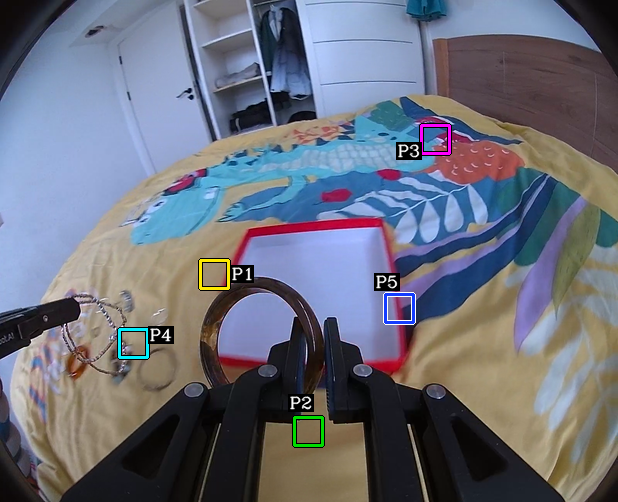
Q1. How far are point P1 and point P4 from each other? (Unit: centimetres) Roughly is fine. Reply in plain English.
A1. 18 centimeters or so.

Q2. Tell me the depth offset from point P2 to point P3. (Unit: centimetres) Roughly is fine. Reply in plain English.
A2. Point P3 is 36 centimeters farther back.

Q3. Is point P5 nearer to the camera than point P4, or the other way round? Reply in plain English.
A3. Closer: point P5

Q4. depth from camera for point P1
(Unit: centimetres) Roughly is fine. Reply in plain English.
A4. Estimated at 35 centimeters.

